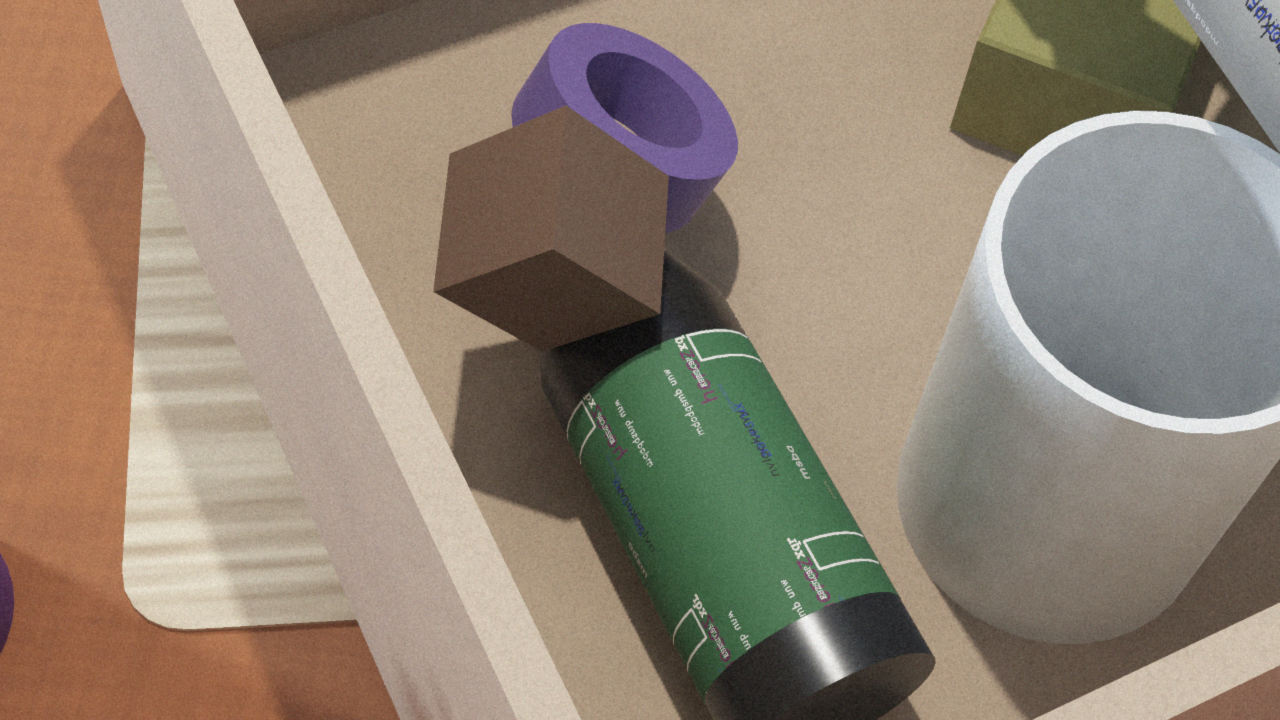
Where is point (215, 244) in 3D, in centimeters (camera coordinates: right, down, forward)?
(-9.5, -2.6, 43.0)

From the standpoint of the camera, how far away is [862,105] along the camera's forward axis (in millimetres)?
525

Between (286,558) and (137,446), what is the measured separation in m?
0.048

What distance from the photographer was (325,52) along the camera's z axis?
20.65 inches

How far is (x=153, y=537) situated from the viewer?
1.489 feet

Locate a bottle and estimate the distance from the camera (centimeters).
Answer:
(732, 516), 40.8 centimeters

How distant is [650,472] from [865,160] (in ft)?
0.450

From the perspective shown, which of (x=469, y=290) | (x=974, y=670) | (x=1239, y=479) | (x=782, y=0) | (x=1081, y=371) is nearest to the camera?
(x=1239, y=479)

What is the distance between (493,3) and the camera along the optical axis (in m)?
0.536

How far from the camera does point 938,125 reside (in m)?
0.523

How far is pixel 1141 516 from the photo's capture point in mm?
390

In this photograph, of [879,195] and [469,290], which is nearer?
[469,290]

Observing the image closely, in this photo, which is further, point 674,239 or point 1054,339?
point 674,239

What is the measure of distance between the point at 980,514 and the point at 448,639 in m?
0.159

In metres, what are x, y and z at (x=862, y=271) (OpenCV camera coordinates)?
(0.057, -0.023, 0.498)

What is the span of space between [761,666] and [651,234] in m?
0.097

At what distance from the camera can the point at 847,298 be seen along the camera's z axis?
49.4 centimetres

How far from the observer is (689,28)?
535 mm
